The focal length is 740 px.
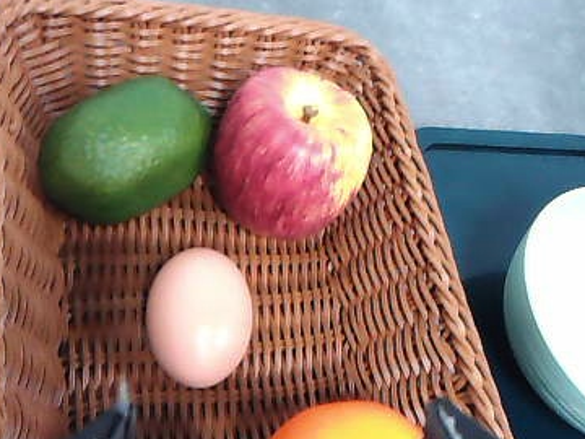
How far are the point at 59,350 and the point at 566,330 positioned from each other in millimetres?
267

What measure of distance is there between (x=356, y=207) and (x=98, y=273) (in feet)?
0.422

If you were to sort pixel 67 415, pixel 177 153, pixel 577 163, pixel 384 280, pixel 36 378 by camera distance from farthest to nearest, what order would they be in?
pixel 577 163 > pixel 384 280 > pixel 177 153 > pixel 67 415 > pixel 36 378

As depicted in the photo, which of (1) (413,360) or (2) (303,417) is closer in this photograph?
(2) (303,417)

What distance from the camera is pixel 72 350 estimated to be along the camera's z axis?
0.304 m

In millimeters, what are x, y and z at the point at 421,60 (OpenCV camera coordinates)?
(84, -103, 484)

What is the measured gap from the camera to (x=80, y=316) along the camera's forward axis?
0.313m

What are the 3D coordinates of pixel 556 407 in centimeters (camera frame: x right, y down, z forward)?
(12.5, 8.9, 35.0)

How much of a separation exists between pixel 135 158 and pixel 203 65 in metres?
0.083

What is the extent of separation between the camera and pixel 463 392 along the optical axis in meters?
0.302

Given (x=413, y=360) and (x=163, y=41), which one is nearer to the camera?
(x=413, y=360)

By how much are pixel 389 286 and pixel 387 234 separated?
0.025m

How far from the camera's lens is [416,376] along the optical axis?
319 millimetres

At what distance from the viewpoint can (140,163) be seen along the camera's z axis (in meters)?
0.305

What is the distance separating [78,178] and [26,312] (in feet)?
0.193

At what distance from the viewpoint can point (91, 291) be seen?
1.052 ft

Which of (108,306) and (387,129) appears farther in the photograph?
(387,129)

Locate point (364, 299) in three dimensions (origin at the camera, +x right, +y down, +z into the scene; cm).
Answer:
(3.4, 3.8, 34.7)

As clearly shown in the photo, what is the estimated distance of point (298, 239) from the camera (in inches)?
13.73

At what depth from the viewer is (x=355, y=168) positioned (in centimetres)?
32.7

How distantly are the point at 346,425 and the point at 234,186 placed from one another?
118mm

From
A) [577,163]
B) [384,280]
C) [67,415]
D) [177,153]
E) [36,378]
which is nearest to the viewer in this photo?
[36,378]

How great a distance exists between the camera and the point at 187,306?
29.2cm
